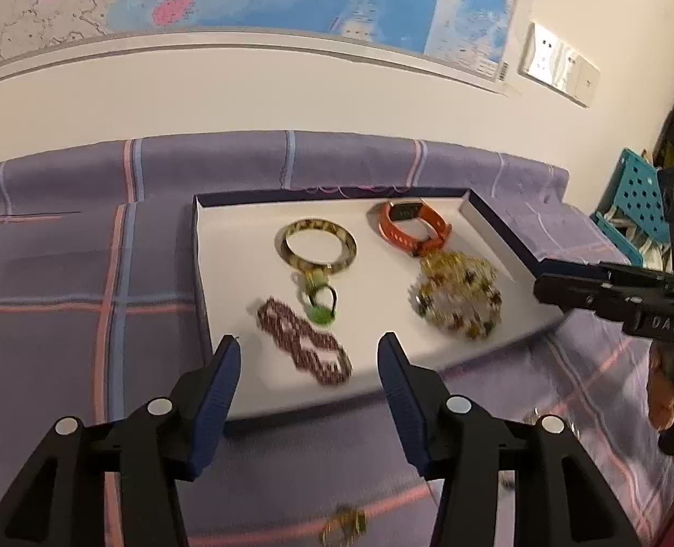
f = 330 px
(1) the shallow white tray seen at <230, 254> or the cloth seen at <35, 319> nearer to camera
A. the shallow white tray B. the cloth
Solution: B
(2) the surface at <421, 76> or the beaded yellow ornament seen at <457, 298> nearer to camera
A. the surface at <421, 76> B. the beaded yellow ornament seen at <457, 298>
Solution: B
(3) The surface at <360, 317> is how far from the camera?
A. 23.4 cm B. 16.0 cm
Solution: A
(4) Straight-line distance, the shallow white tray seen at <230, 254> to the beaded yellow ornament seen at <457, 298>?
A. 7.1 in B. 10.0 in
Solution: A
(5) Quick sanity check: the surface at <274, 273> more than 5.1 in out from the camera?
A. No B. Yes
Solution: B
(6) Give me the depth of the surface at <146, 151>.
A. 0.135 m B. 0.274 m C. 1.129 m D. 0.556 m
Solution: B
